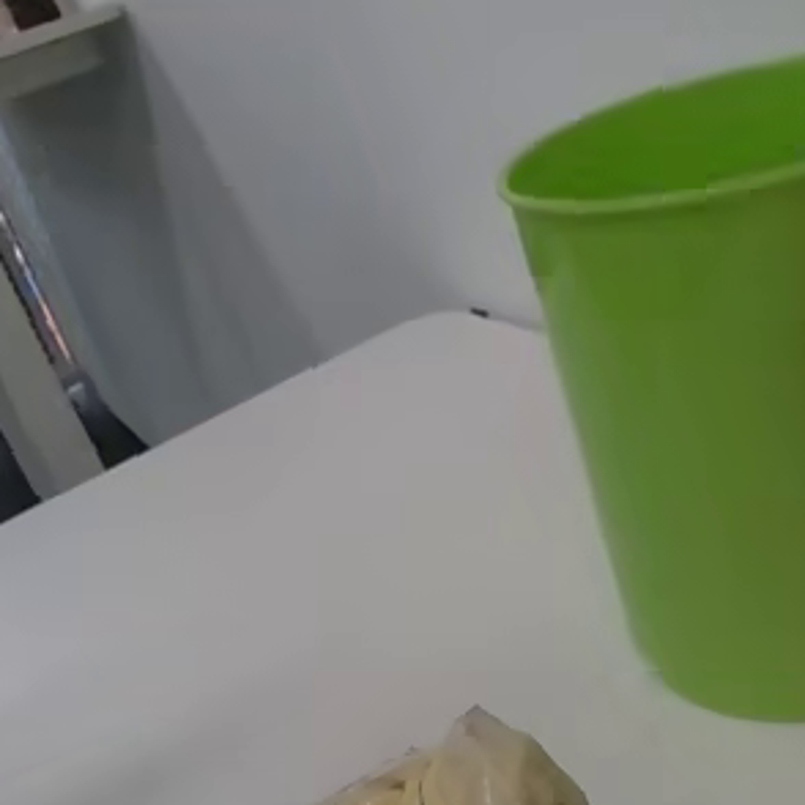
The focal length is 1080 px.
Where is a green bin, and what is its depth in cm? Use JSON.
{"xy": [743, 327], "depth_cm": 34.0}
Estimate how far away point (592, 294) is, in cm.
36.0
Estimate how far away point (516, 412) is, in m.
0.739
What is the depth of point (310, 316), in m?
1.312
